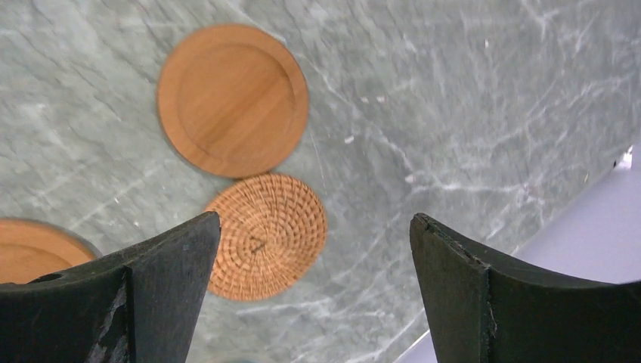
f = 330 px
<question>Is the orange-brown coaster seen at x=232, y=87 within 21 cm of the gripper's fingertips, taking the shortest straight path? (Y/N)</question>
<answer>Y</answer>
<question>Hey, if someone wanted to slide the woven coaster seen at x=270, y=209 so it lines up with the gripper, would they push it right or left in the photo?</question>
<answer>right</answer>
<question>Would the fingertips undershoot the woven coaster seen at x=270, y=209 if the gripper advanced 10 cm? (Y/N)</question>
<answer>N</answer>
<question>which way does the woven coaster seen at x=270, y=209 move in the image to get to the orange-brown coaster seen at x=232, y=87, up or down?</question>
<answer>up</answer>
